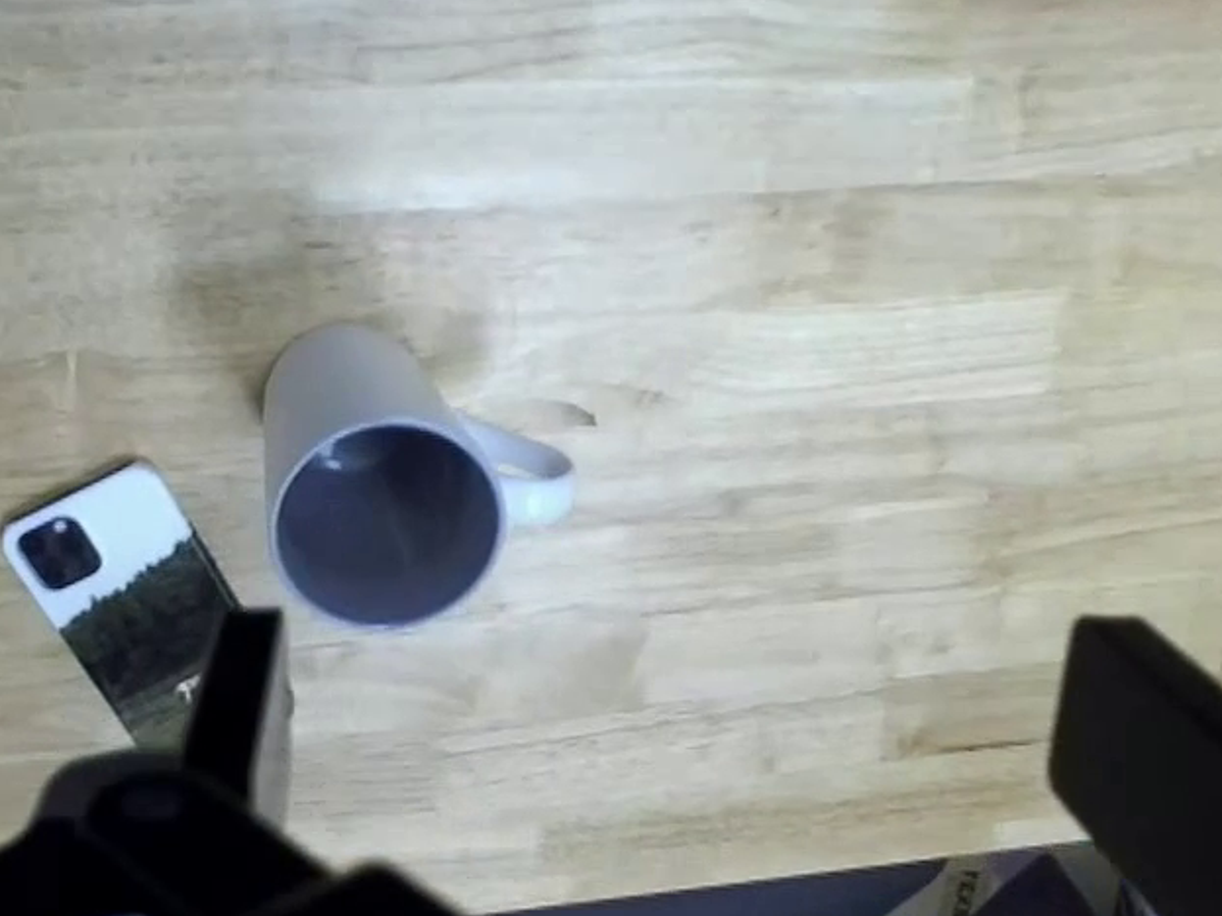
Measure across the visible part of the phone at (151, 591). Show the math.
Actual size ≈ 7.5 cm
Edges: (67, 645), (210, 555)
Apparent size = √((210 − 67)² + (645 − 555)²) = 169 px
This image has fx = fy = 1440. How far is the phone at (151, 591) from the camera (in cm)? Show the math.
Distance = focal length × actual size / apparent size = 1440 × 7.5 / 169 = 63.9 cm
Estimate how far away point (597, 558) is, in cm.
67.1
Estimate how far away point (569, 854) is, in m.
0.75
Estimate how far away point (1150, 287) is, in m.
0.66
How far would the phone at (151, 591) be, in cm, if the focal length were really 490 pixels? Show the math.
Distance = focal length × actual size / apparent size = 490 × 7.5 / 169 = 21.7 cm
